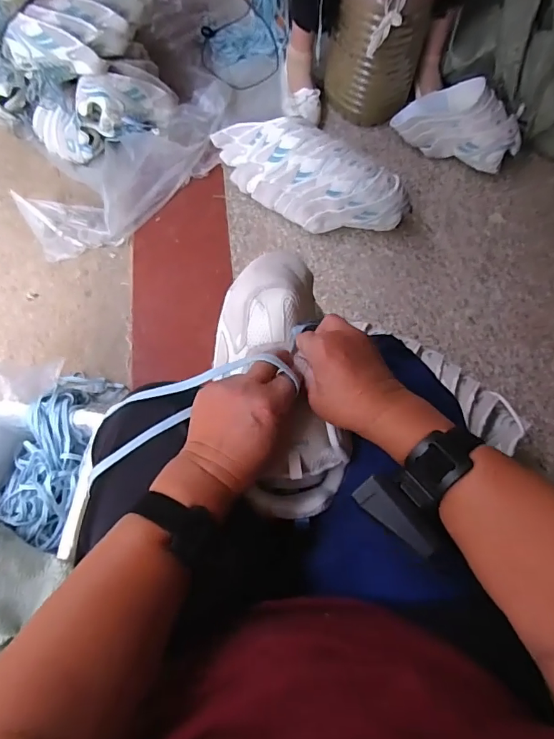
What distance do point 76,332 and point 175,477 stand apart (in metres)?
0.732

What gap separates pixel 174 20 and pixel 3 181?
2.109 feet

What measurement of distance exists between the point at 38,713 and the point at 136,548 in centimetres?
9.5

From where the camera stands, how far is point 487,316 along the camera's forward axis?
0.974 m

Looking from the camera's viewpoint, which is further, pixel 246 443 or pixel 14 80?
pixel 14 80

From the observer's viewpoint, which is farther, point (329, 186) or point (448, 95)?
point (448, 95)

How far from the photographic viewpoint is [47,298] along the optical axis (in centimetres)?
100.9

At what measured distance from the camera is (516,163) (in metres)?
1.124

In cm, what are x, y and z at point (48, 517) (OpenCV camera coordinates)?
(-36.1, 23.3, 73.2)

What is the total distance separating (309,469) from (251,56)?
1236mm

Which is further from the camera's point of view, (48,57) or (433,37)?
(433,37)

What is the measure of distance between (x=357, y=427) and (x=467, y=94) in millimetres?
1054

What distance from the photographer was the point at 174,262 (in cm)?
100.1

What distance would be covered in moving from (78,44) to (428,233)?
83.0cm

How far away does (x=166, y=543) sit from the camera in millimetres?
313

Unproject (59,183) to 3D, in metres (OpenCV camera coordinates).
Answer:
(-0.524, -0.449, 1.117)

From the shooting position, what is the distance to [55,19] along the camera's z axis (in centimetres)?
92.2

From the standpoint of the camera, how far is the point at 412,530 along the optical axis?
33.2cm

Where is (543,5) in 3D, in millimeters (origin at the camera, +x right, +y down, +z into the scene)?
(584, -796, 1013)

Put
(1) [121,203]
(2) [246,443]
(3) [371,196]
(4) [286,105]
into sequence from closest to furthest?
1. (2) [246,443]
2. (3) [371,196]
3. (1) [121,203]
4. (4) [286,105]

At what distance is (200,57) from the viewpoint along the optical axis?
1.206 m

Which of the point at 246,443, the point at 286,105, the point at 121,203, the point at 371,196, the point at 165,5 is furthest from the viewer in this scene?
the point at 165,5

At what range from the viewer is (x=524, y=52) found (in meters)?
1.061
